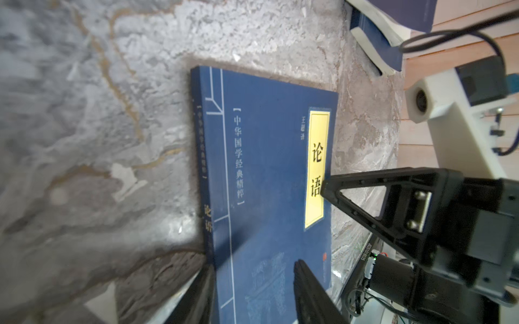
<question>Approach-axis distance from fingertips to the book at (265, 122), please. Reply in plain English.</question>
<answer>Roughly 1.7 inches.</answer>
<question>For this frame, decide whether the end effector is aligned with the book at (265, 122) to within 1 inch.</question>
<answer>No</answer>
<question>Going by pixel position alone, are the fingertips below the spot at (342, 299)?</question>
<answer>No.</answer>
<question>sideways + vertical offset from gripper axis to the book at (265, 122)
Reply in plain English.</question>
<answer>It's 0.2 inches right and 2.4 inches up in the gripper's frame.</answer>
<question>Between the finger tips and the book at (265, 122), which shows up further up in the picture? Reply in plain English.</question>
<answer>The book at (265, 122) is further up in the picture.</answer>
